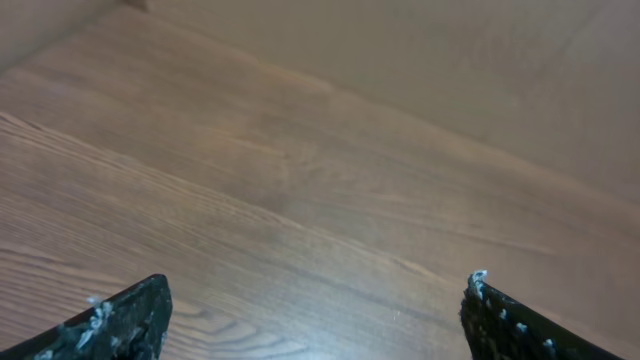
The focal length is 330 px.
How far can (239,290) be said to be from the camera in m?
0.410

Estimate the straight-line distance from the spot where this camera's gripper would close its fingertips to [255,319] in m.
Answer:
0.337

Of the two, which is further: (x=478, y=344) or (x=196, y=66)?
(x=196, y=66)

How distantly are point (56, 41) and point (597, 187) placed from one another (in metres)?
1.176

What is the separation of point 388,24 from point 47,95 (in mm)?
599

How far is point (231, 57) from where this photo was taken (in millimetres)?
697

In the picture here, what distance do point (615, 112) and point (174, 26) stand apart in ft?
3.040

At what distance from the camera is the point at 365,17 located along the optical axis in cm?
62.0

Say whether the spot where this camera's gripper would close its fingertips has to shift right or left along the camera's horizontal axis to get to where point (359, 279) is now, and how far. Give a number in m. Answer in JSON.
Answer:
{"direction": "right", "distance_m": 0.055}

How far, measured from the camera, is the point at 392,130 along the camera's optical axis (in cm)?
68.7

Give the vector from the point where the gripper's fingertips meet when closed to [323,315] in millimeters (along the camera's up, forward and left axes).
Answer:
(-140, 322, -4)

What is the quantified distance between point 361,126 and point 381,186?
0.498 ft

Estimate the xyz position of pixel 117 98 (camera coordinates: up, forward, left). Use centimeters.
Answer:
(13.9, 54.7, 34.6)

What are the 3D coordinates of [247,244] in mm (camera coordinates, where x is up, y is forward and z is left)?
(-88, 449, 102)

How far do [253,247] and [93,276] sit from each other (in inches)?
7.45

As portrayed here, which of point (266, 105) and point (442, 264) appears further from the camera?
point (266, 105)

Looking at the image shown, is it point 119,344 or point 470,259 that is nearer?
point 119,344

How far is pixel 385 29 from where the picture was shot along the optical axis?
24.70 inches

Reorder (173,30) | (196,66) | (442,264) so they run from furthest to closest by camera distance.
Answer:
1. (173,30)
2. (196,66)
3. (442,264)

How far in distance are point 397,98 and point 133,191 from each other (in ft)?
1.803

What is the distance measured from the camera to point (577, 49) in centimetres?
56.9

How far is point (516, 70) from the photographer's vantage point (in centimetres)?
62.1

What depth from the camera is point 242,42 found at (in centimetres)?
72.2

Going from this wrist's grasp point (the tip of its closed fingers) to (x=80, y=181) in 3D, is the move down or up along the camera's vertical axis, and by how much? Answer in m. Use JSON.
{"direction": "up", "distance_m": 0.032}

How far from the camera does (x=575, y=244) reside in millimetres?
617

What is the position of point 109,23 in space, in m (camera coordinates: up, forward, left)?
(0.323, 0.661, 0.435)

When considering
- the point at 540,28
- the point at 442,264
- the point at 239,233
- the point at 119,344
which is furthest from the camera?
the point at 540,28
